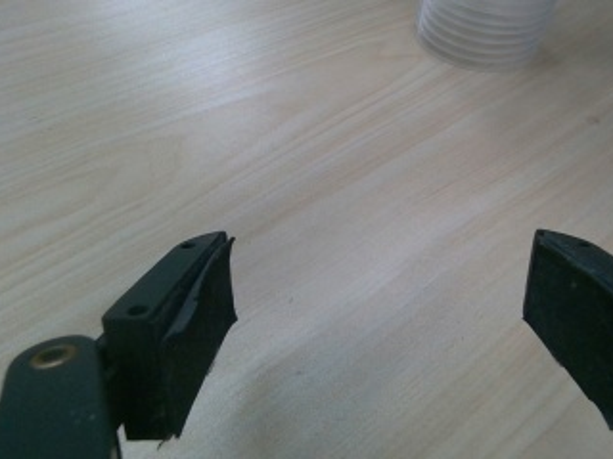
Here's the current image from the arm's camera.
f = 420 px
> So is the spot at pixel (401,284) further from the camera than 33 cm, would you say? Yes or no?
no
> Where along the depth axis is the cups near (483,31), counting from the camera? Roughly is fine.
20 cm
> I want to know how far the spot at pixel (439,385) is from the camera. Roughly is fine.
13 cm
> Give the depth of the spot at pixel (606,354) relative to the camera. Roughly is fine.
7 cm
